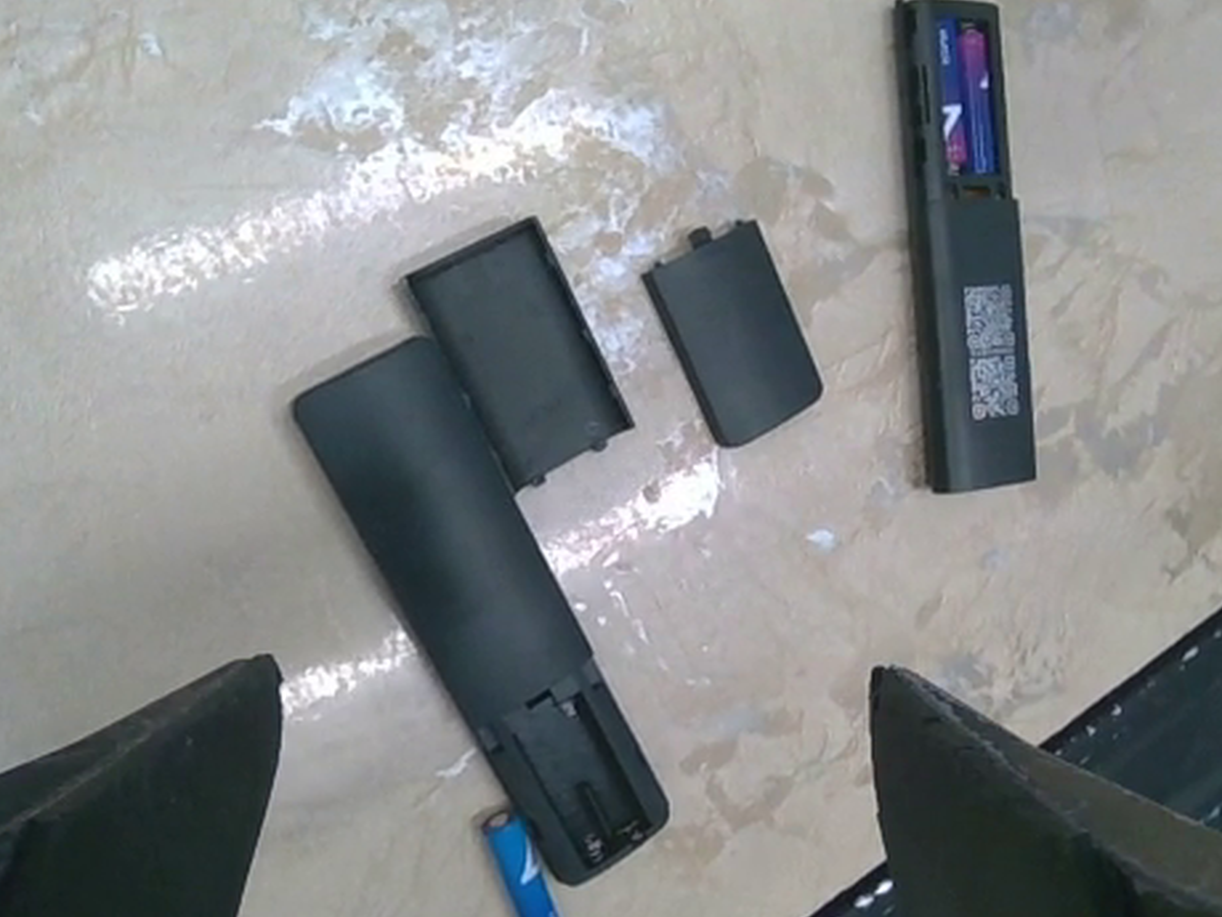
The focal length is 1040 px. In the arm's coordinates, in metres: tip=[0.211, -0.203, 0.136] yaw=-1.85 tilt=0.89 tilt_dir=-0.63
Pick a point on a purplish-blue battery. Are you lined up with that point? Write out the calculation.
Purplish-blue battery: at (508, 838)
Spot straight below the gripper: (404, 603)
Offset right in the picture ≈ 0.028 m
Offset up in the picture ≈ -0.064 m
Picture right, in the arm's axes = (cos(yaw), sin(yaw)) = (cos(-1.85), sin(-1.85)) = (-0.276, -0.961)
Picture up, in the arm's axes = (-sin(yaw), cos(yaw)) = (0.961, -0.276)
Move = offset right × picture right + offset up × picture up = 0.028 × (-0.276, -0.961) + (-0.064) × (0.961, -0.276) = (-0.069, -0.009) m
Goal = tip + move = (0.211, -0.203) + (-0.069, -0.009) = (0.142, -0.212) m
Distance to move = √((-0.069)² + (-0.009)²) = 0.070 m
Lined up (within 0.02 m)? 0.070 ≥ 0.02, so no
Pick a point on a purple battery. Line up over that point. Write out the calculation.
Purple battery: at (973, 43)
Spot straight below the gripper: (404, 603)
Offset right in the picture ≈ 0.172 m
Offset up in the picture ≈ 0.164 m
Picture right, in the arm's axes = (cos(yaw), sin(yaw)) = (cos(-1.85), sin(-1.85)) = (-0.276, -0.961)
Picture up, in the arm's axes = (-sin(yaw), cos(yaw)) = (0.961, -0.276)
Move = offset right × picture right + offset up × picture up = 0.172 × (-0.276, -0.961) + 0.164 × (0.961, -0.276) = (0.110, -0.211) m
Goal = tip + move = (0.211, -0.203) + (0.110, -0.211) = (0.321, -0.414) m
Distance to move = √(0.110² + (-0.211)²) = 0.238 m
Lined up before moving (within 0.02 m)? 0.238 ≥ 0.02, so no
